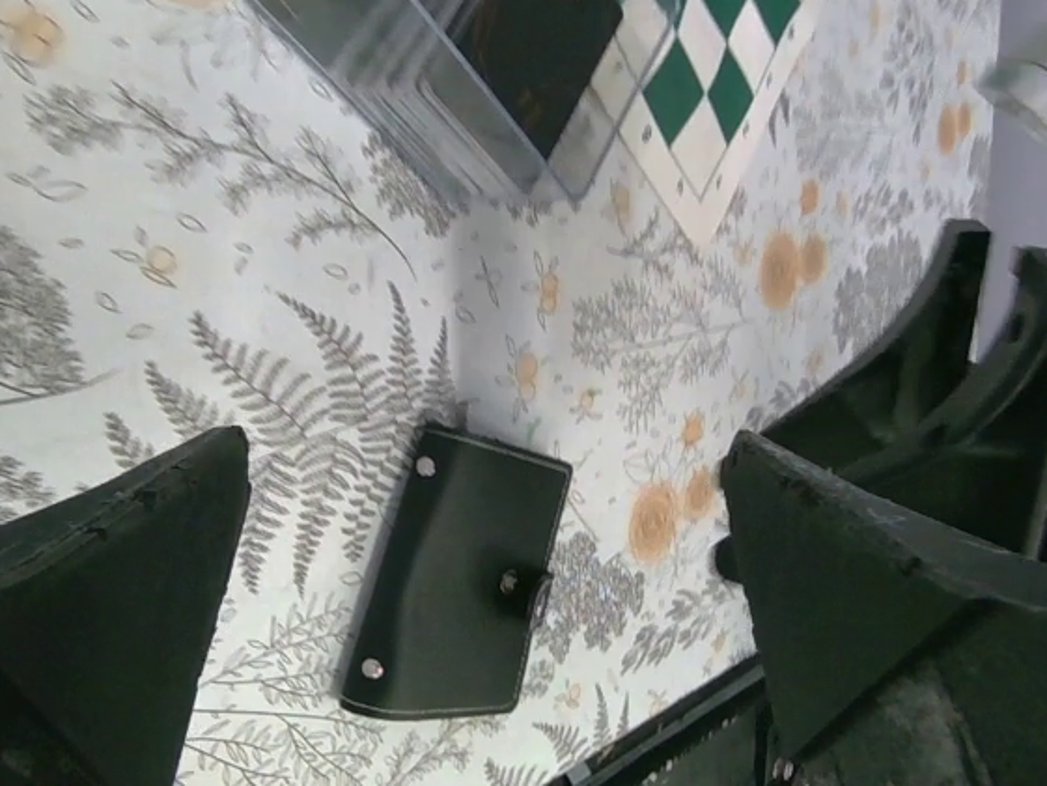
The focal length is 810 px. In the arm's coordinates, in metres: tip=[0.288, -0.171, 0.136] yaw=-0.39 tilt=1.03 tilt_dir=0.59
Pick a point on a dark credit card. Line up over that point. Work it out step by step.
Dark credit card: pixel (544, 19)
Going straight down, the gripper lands at: (196, 383)
Gap right in the picture ≈ 0.101 m
Gap up in the picture ≈ 0.118 m
Picture right, in the arm's axes = (cos(yaw), sin(yaw)) = (cos(-0.39), sin(-0.39)) = (0.925, -0.380)
Picture up, in the arm's axes = (-sin(yaw), cos(yaw)) = (0.380, 0.925)
Move = gap right · picture right + gap up · picture up = 0.101 · (0.925, -0.380) + 0.118 · (0.380, 0.925) = (0.138, 0.071) m
Goal = tip + move = (0.288, -0.171) + (0.138, 0.071) = (0.426, -0.100) m
Length of the move = √(0.138² + 0.071²) = 0.155 m
Already lined up (within 0.02 m)? 0.155 ≥ 0.02, so no
